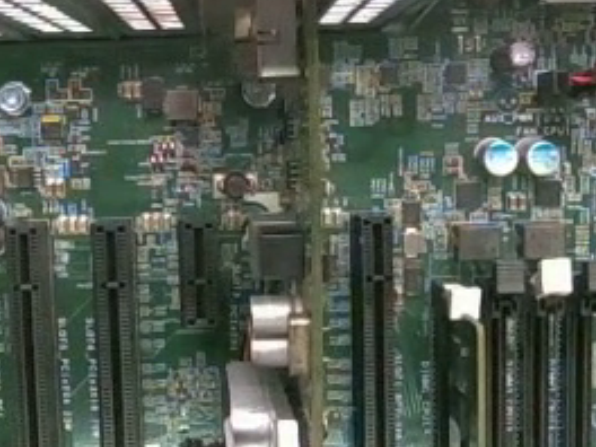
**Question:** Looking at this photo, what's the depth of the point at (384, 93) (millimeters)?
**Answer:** 212 millimeters.

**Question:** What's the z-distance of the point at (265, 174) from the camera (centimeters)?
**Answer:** 21.2 centimeters.

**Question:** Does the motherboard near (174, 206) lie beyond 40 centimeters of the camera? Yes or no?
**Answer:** No.

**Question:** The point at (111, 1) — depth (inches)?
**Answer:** 5.9 inches.

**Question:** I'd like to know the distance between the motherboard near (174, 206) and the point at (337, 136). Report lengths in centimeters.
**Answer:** 4.2 centimeters.

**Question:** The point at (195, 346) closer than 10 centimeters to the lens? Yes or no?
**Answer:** No.

